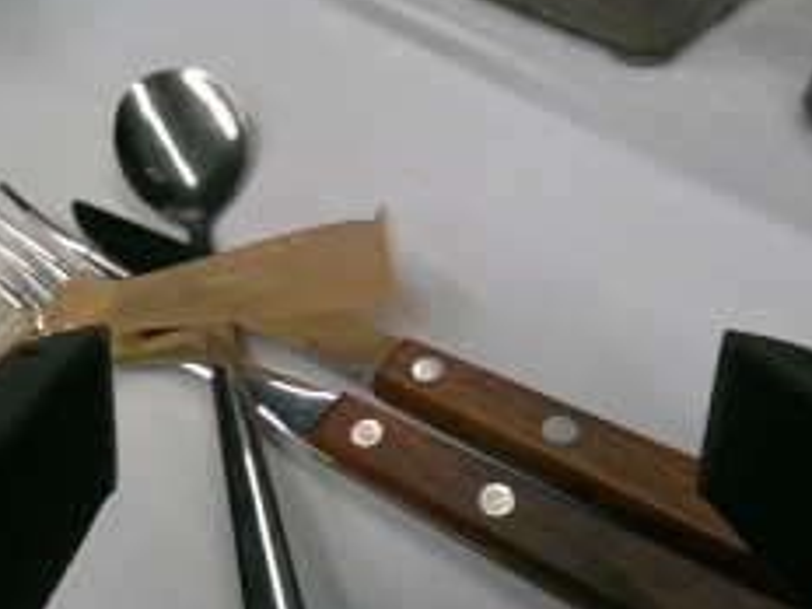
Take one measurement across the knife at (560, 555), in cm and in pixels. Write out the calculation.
Actual size ≈ 1.4 cm
Opposite edges: (544, 585), (587, 509)
Size in pixels = √((587 - 544)² + (585 - 509)²) = 87 px
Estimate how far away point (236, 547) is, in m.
0.134
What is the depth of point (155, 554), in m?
0.141
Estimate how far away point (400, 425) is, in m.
0.140
